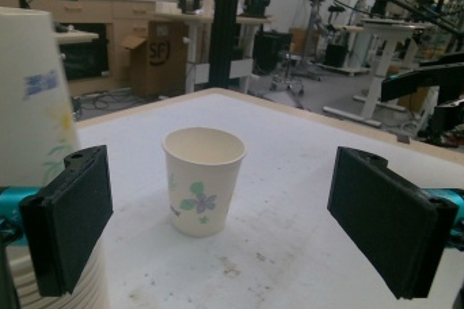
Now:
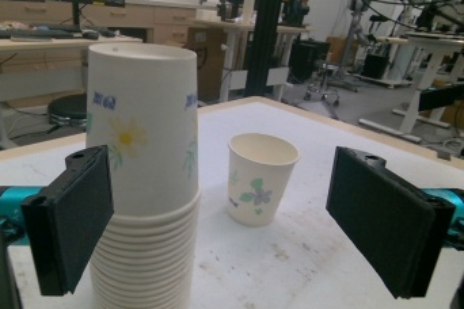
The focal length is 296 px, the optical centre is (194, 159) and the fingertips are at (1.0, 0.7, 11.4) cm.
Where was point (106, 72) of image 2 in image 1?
out of view
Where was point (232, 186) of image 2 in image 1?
[171, 191]
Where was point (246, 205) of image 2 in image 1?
[188, 213]
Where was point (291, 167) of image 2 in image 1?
[237, 165]
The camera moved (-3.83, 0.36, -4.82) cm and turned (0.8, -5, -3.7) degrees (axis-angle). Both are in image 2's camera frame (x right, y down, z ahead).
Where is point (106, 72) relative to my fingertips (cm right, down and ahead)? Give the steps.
In image 1: out of view, so can't triangulate
Depth by eye ≈ 12.9 cm
Right of the camera = (x - centre x) × depth / focal length = (106 - 194) × 12.9 / 296 = -3.8 cm
Down from the camera = (y - centre y) × depth / focal length = (72 - 159) × 12.9 / 296 = -3.8 cm
From the fingertips = (right, down, depth) - fingertips = (-3.8, -3.8, 12.9) - (1.0, 0.7, 11.4) = (-4.8, -4.5, 1.5) cm
Is that point where the fingertips would close? no
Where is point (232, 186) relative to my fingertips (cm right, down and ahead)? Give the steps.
In image 1: (171, 191)
Lens distortion: small
Corrected for the turn = (171, 191) rotated by (-0.8, 5, 3.7) degrees = (195, 194)
Shift in x = 195 - 232 = -37 px
Pixels from centre = 195 - 194 = 1 px
Depth = (focal length × move right - pixels from centre × move ahead) / shift = (296 × (-3.83) - 1 × (-4.82)) / (-37) = (-1133.68 - (-4.82)) / (-37) = -1128.86 / (-37) = 30.5 cm
Right of the camera = (x - centre x) × depth / focal length = (232 - 194) × 30.5 / 296 = 3.9 cm
Down from the camera = (y - centre y) × depth / focal length = (186 - 159) × 30.5 / 296 = 2.8 cm
From the fingertips = (right, down, depth) - fingertips = (3.9, 2.8, 30.5) - (1.0, 0.7, 11.4) = (2.9, 2.1, 19.1) cm
Is that point where the fingertips would close? no
